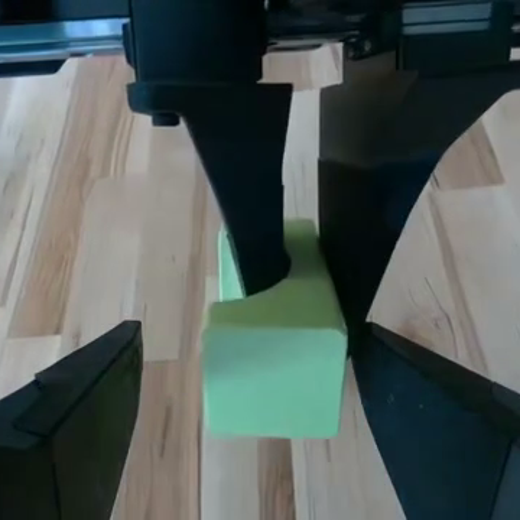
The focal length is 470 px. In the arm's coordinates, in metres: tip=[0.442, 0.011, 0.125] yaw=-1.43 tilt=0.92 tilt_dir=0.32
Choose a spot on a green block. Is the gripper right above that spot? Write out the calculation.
Green block: pixel (276, 367)
Where the gripper would land: (257, 345)
Gap right in the image ≈ 0.004 m
Gap up in the image ≈ -0.008 m
Image right, in the arm's axes = (cos(yaw), sin(yaw)) = (cos(-1.43), sin(-1.43)) = (0.140, -0.990)
Image up, in the arm's axes = (-sin(yaw), cos(yaw)) = (0.990, 0.140)
Move = gap right × image right + gap up × image up = 0.004 × (0.140, -0.990) + (-0.008) × (0.990, 0.140) = (-0.007, -0.005) m
Target = tip + move = (0.442, 0.011) + (-0.007, -0.005) = (0.435, 0.006) m
Length of the move = √((-0.007)² + (-0.005)²) = 0.009 m
Lined up (within 0.02 m)? 0.009 < 0.02, so yes
